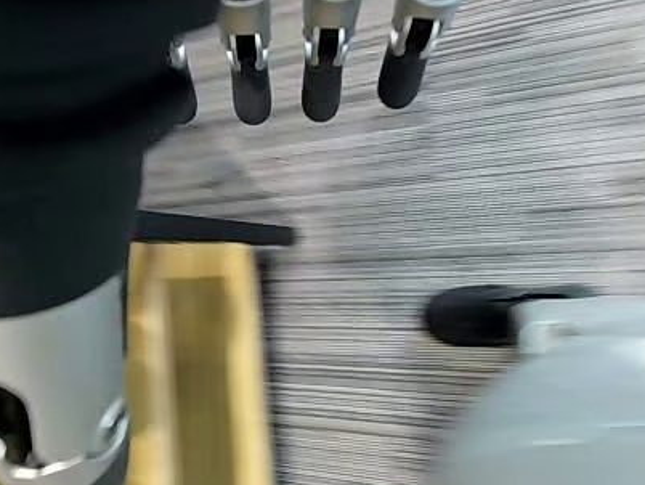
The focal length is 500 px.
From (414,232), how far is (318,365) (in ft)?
0.665

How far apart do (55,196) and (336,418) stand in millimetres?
635

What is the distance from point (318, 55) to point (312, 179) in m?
0.482

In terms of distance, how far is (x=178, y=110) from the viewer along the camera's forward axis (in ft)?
0.209

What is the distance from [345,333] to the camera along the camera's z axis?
0.641m

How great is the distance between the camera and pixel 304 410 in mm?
652

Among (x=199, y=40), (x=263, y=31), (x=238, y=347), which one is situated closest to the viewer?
(x=263, y=31)

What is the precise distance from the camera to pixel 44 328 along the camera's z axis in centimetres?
5.6

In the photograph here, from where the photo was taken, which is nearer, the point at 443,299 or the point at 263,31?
the point at 263,31

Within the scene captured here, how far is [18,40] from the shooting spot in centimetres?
3.9

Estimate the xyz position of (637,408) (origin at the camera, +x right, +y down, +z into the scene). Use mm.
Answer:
(137, 73, 257)

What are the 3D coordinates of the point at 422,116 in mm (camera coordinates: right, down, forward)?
(116, -148, 620)

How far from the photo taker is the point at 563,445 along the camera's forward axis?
22.4 centimetres

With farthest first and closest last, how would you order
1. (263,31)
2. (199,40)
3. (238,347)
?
(199,40)
(238,347)
(263,31)

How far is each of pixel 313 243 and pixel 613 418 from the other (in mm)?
432

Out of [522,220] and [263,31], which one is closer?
[263,31]

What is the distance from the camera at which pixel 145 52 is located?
0.170 ft

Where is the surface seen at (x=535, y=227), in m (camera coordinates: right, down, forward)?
(0.222, -0.017, 0.591)

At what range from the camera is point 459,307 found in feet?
1.944

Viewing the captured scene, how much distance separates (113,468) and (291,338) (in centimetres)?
58.0

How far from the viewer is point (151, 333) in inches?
15.10

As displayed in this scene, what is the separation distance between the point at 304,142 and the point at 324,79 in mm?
480
